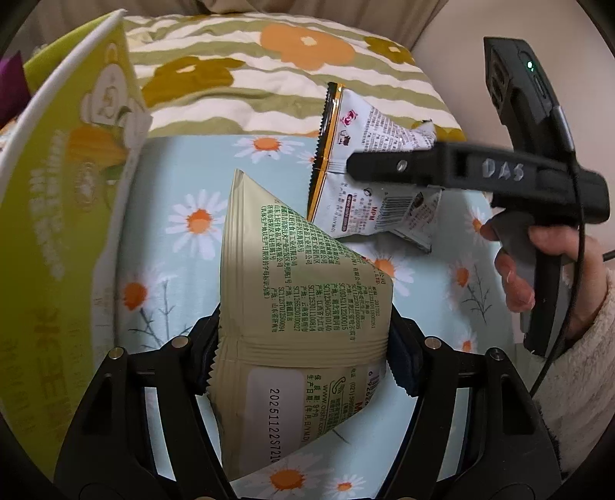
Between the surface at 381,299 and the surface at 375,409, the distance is 129 millimeters.
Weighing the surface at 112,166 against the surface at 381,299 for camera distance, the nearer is the surface at 381,299.
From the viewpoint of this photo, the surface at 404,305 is 185 millimeters away.
